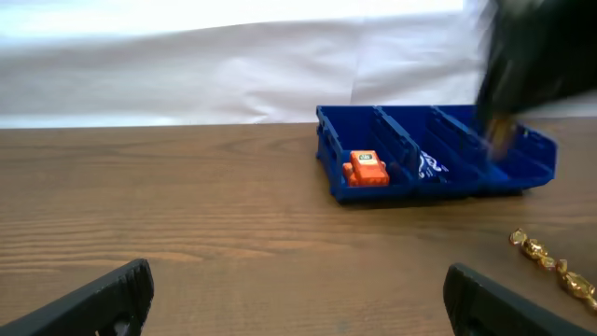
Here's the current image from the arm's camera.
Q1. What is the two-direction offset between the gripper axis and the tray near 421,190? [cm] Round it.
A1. To center the tray near 421,190 on the tool axis, the gripper moves 15 cm to the right and 12 cm down.

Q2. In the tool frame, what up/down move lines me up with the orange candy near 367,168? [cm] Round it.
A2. The up/down offset of the orange candy near 367,168 from the tool axis, in the tool frame, is 10 cm down.

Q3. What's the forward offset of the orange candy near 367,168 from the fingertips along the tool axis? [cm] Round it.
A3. The remaining forward travel before the fingers are even with the orange candy near 367,168 is 29 cm.

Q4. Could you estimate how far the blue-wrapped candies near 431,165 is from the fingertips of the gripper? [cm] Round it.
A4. Distance from the claw tips to the blue-wrapped candies near 431,165 is estimated at 40 cm.

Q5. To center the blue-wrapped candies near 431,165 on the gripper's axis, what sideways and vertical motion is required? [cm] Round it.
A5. Aligning the claw with the blue-wrapped candies near 431,165 in the gripper's own frame takes 18 cm to the right and 12 cm down.

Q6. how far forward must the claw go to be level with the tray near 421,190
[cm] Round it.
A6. The fingertips would draw even with the tray near 421,190 after a forward move of 27 cm.

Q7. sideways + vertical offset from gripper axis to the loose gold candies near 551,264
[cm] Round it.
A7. The sideways and vertical offset from the gripper's axis to the loose gold candies near 551,264 is 26 cm to the right and 15 cm down.

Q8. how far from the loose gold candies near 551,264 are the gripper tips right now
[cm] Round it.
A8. The gap from the gripper tips to the loose gold candies near 551,264 is around 35 cm.

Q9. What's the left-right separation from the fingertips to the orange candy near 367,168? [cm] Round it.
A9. The lateral offset of the orange candy near 367,168 from the gripper fingertips is 8 cm to the right.

